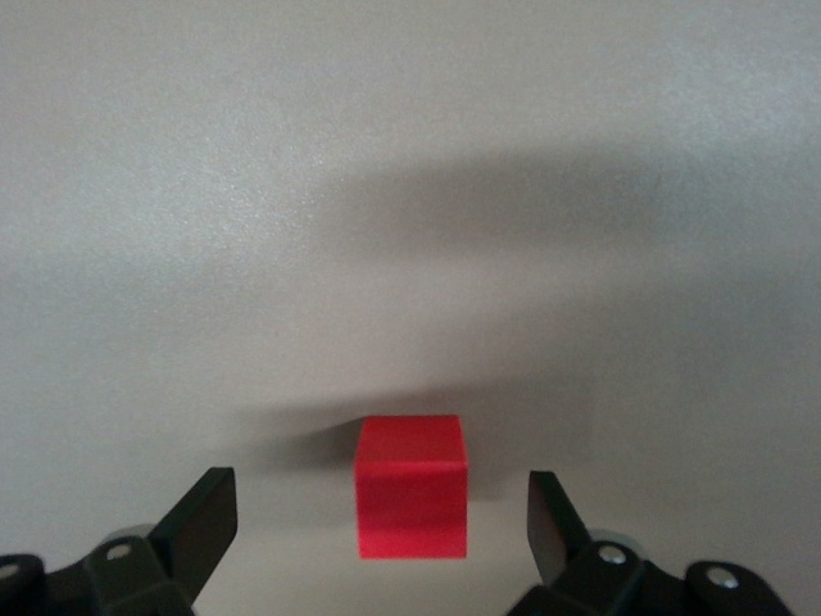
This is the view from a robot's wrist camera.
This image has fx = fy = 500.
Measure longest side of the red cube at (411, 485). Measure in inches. About 1.7 inches, I think.
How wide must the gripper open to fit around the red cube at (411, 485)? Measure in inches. About 1.2 inches.
